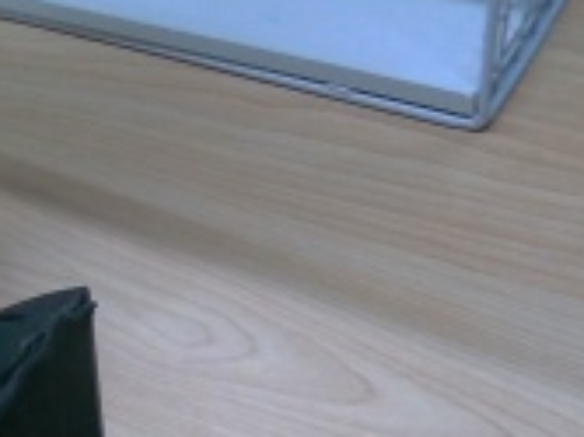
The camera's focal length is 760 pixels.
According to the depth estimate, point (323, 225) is 25 centimetres from the camera.
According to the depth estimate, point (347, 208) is 26 centimetres from the camera.
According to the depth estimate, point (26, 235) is 26 centimetres from the camera.
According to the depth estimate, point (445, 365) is 21 centimetres from the camera.
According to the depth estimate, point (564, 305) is 22 centimetres from the camera.
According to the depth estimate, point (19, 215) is 27 centimetres from the camera.
